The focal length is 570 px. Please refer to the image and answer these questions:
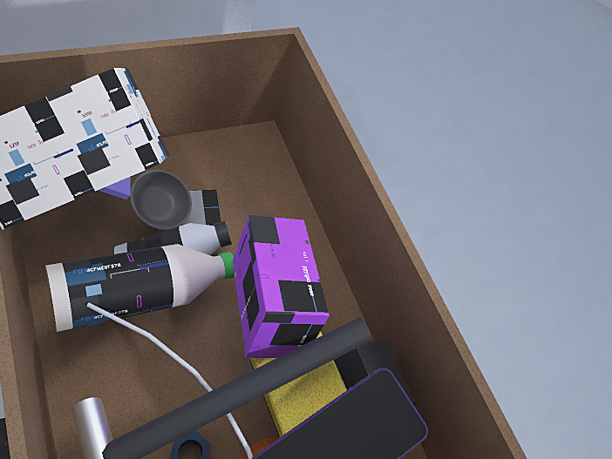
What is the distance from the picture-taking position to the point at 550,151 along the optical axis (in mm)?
2145

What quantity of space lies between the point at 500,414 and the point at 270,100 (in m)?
0.530

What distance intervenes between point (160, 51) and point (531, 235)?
155.6 centimetres

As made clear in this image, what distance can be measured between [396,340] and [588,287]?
4.694 feet

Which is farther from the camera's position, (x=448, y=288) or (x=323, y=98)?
(x=448, y=288)

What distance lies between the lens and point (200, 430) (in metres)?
0.619

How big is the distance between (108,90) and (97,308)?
20.9 centimetres

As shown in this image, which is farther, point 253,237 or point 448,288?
point 448,288

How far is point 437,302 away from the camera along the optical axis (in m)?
0.569

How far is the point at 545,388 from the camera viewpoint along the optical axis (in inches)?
63.75

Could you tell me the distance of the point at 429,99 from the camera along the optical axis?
2.159 metres

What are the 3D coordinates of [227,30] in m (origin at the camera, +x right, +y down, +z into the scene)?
(-0.137, -0.347, 0.982)

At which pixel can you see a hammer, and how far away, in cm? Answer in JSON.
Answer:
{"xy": [202, 408], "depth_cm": 50.3}

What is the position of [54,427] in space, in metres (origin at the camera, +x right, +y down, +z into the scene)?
(-0.262, 0.206, 0.592)

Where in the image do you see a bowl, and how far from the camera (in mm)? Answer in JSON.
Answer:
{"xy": [160, 199], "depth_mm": 706}

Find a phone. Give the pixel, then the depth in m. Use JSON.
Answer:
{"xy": [345, 438], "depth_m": 0.516}

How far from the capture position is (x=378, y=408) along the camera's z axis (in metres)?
0.528

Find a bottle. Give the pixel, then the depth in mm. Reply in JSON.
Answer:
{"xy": [131, 283], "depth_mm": 575}

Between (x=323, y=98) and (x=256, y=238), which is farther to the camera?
(x=323, y=98)

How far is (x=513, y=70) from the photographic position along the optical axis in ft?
7.736

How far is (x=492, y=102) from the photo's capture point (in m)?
2.225
